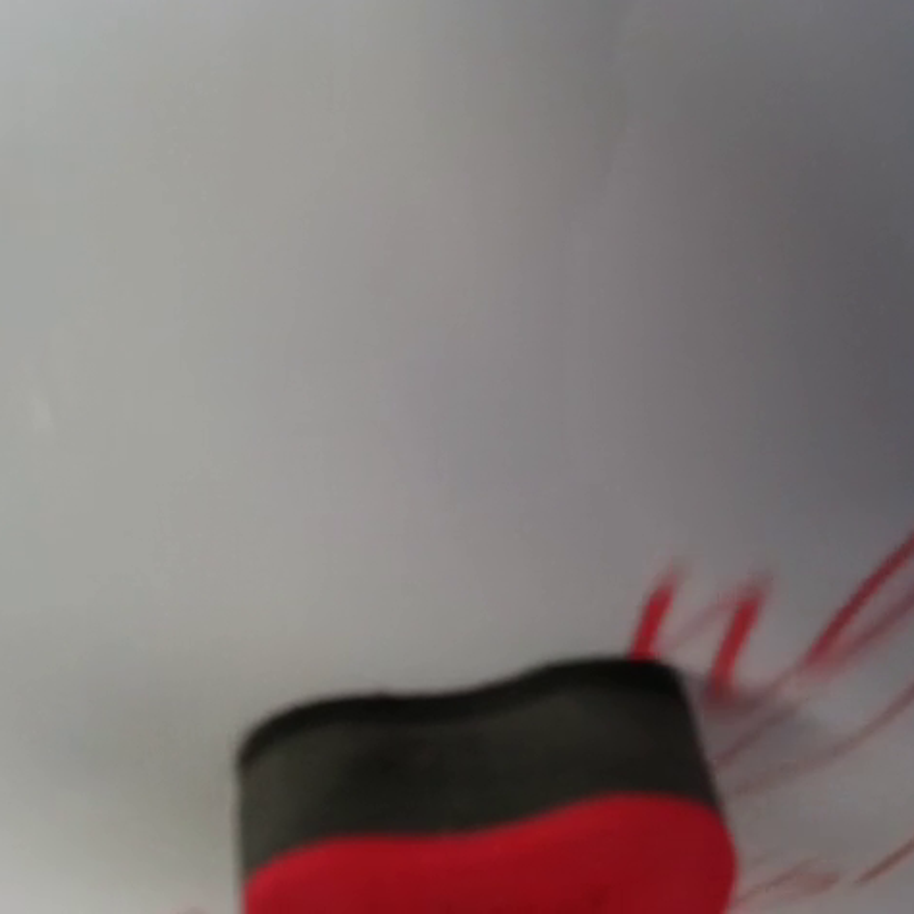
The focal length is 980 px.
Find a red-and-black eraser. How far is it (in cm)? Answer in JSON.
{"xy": [488, 808], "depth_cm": 6.6}
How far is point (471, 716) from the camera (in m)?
0.075
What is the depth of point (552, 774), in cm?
6.9
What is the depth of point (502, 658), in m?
0.076
